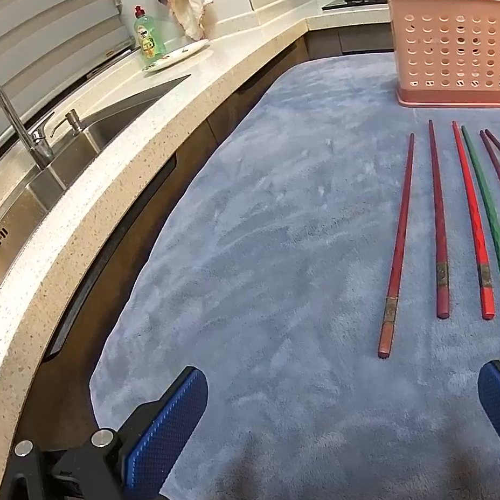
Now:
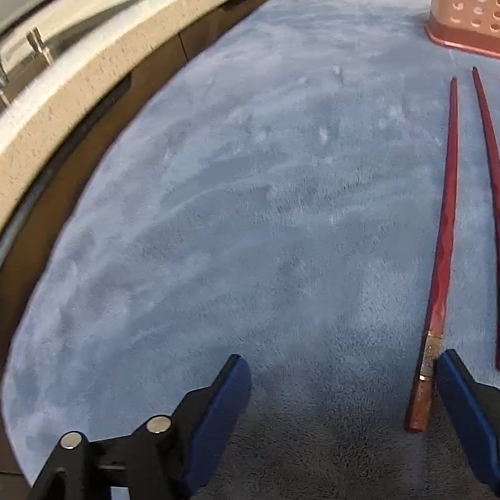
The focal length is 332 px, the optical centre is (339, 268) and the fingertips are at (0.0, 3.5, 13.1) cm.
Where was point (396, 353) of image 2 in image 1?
[369, 312]
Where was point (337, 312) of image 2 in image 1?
[332, 293]
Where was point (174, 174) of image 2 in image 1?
[223, 225]
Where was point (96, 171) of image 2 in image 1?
[164, 226]
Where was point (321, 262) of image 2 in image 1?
[322, 266]
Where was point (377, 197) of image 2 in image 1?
[355, 225]
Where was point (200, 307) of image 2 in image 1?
[248, 302]
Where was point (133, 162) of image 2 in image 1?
[192, 220]
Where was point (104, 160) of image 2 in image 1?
[169, 219]
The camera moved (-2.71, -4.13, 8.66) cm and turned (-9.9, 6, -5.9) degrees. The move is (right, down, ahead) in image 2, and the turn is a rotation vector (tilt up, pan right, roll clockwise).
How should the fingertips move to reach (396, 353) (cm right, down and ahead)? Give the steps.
Match in image 1: (369, 312)
Lens distortion: small
Without the rotation = (369, 312) rotated by (9.9, -6, 5.9) degrees = (332, 255)
Disparity in y = 255 - 353 = -98 px
Pixels from centre = 255 - 268 = -13 px
Depth = (focal length · move down - pixels from centre · move ahead) / disparity = (332 · (-4.13) - (-13) · 8.66) / (-98) = (-1371.16 - (-112.58)) / (-98) = -1258.58 / (-98) = 12.8 cm
Right of the camera = (x - centre x) · depth / focal length = (396 - 339) · 12.8 / 332 = 2.2 cm
Down from the camera = (y - centre y) · depth / focal length = (353 - 268) · 12.8 / 332 = 3.3 cm
Offset = (right, down, depth) - fingertips = (2.2, 3.3, 12.8) - (0.0, 3.5, 13.1) = (2.2, -0.2, -0.3) cm
Is that point where the fingertips would close? maybe
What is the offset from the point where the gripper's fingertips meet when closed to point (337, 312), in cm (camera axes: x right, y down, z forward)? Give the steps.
Match in image 1: (332, 293)
Lens distortion: small
Without the rotation = (332, 293) rotated by (9.9, -6, 5.9) degrees = (297, 233)
Disparity in y = 233 - 312 = -79 px
Pixels from centre = 233 - 268 = -35 px
Depth = (focal length · move down - pixels from centre · move ahead) / disparity = (332 · (-4.13) - (-35) · 8.66) / (-79) = (-1371.16 - (-303.1)) / (-79) = -1068.06 / (-79) = 13.5 cm
Right of the camera = (x - centre x) · depth / focal length = (337 - 339) · 13.5 / 332 = -0.1 cm
Down from the camera = (y - centre y) · depth / focal length = (312 - 268) · 13.5 / 332 = 1.8 cm
Offset = (right, down, depth) - fingertips = (-0.1, 1.8, 13.5) - (0.0, 3.5, 13.1) = (-0.1, -1.7, 0.4) cm
Is that point where the fingertips would close? maybe
